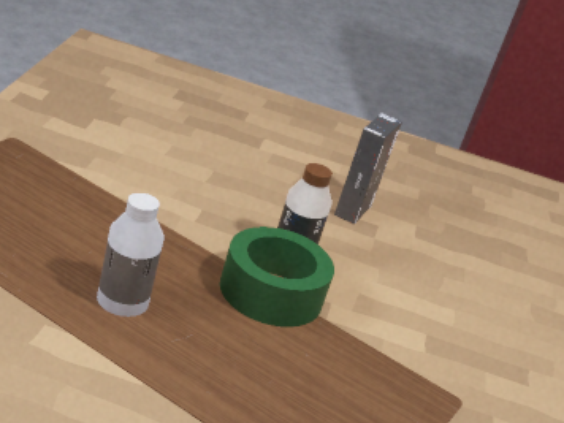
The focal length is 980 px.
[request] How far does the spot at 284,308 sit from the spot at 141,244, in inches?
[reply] 6.7
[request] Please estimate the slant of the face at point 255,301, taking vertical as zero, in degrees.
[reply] 0
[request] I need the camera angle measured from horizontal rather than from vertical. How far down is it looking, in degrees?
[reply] 29
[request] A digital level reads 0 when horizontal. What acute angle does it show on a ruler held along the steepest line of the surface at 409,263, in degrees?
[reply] 0
